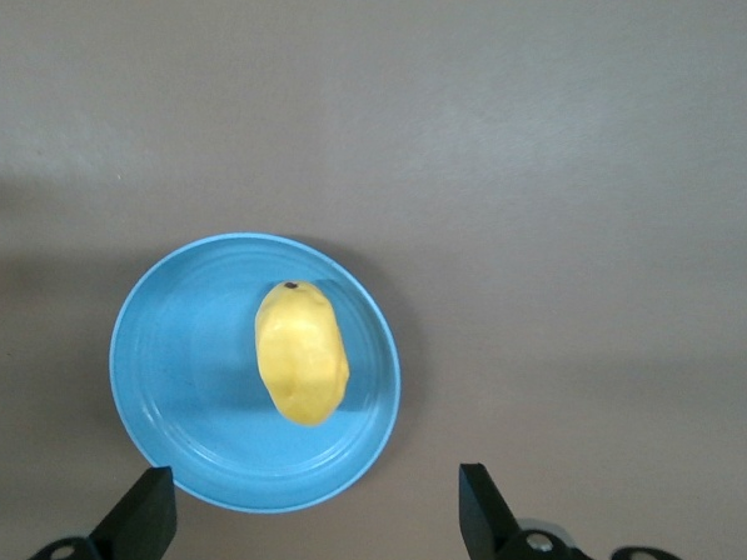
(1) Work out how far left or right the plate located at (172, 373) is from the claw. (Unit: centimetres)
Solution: left by 11.5 centimetres
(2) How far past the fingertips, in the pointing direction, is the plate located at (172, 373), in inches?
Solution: 7.2 inches
